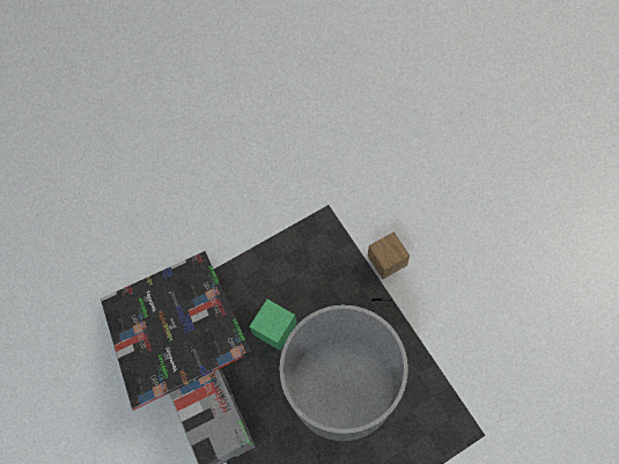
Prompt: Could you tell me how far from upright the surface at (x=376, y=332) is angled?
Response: 2 degrees.

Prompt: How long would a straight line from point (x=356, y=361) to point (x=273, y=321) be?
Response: 12 centimeters.

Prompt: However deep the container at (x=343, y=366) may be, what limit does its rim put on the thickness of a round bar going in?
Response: 13 centimeters.

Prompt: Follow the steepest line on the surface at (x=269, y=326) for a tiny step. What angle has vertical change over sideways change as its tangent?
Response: 0 degrees.

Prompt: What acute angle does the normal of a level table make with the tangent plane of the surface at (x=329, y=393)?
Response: 90 degrees.

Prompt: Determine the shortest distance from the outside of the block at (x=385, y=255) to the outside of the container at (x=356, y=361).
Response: 8 centimeters.

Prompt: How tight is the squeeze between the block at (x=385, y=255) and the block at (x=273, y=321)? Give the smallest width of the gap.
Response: 13 centimeters.

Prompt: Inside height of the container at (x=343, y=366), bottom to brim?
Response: 11 centimeters.

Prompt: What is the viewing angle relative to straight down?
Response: 23 degrees.

